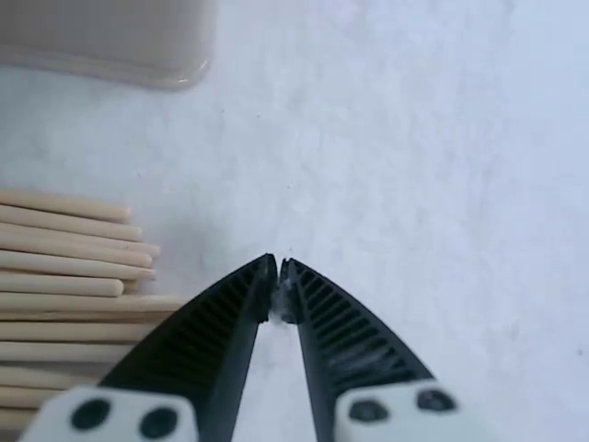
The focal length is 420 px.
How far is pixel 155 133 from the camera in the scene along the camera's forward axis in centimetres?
18.1

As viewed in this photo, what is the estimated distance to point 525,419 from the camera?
18.7 centimetres

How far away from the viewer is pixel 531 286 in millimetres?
213

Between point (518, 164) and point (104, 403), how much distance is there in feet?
0.773

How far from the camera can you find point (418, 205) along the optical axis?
0.209 m

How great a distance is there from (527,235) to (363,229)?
9.6 cm

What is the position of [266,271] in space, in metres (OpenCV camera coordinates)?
(-0.007, 0.017, 0.129)

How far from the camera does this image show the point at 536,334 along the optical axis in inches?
8.05

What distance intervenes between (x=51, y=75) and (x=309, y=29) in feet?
0.415

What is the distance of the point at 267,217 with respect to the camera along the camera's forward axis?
7.08 inches

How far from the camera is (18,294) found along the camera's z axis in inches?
5.67

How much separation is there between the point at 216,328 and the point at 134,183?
0.303ft

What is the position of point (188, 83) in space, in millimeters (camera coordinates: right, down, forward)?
(-47, -61, 195)

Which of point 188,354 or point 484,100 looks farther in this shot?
point 484,100

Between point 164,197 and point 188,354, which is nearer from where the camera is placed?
point 188,354

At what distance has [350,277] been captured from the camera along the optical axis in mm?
184

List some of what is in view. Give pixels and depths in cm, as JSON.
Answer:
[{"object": "wooden chopsticks", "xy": [63, 294], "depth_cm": 14.8}, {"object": "table", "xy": [414, 139], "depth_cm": 21.9}]
